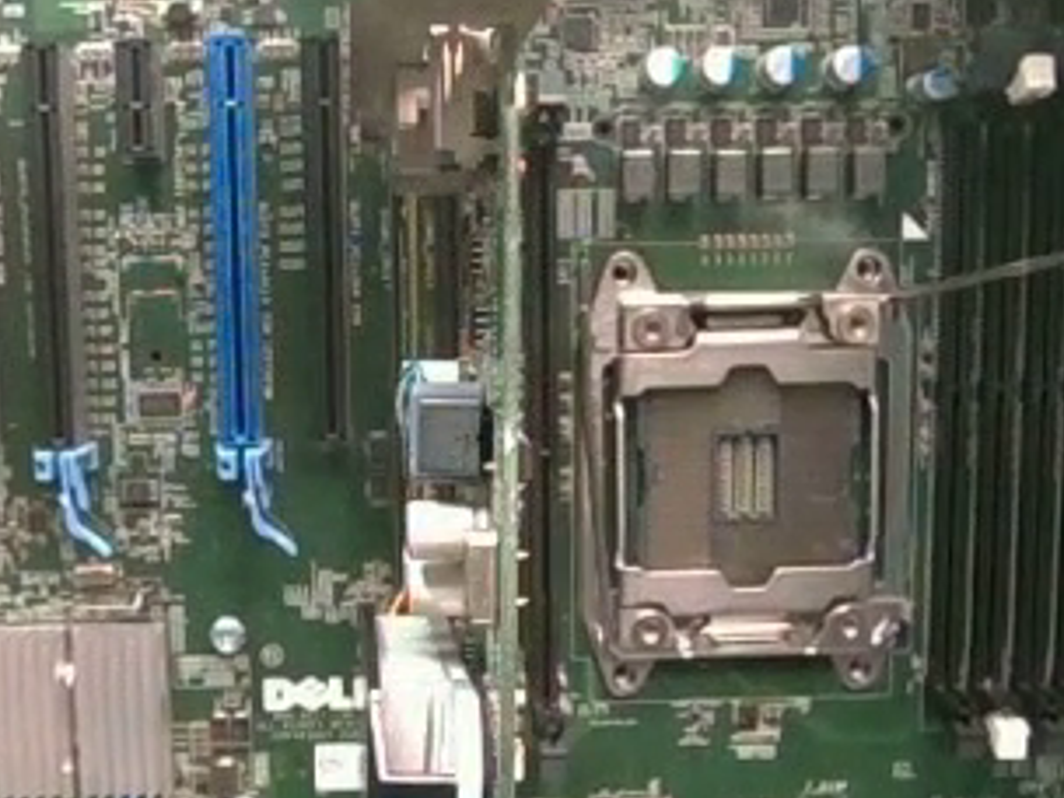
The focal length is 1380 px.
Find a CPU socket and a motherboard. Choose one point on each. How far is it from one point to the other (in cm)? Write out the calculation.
CPU socket: at (740, 491), depth ≈ 31.8 cm
Motherboard: at (141, 355), depth ≈ 31.6 cm
Offset across the image ≈ 14.1 cm
Depth offset = 31.8 − 31.6 = 0.2 cm
Total distance = √(offset across the image² + depth offset²) = √(14.1² + 0.2²) = 14.1 cm
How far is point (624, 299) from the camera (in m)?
0.312
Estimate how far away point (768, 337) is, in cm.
31.2
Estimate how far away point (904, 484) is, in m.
0.319
